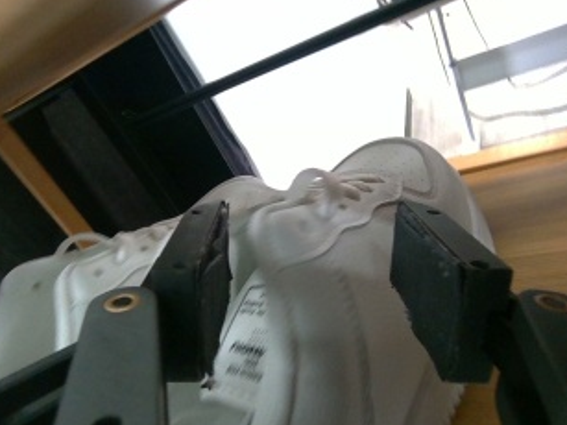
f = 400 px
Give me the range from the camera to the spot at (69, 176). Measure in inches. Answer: 56.3 in
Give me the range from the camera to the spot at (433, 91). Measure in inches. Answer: 89.5 in
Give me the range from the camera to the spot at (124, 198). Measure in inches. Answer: 62.4 in
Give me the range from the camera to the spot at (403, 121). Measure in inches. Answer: 82.0 in
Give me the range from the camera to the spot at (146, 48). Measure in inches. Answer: 57.1 in
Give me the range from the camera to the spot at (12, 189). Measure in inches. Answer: 47.0 in
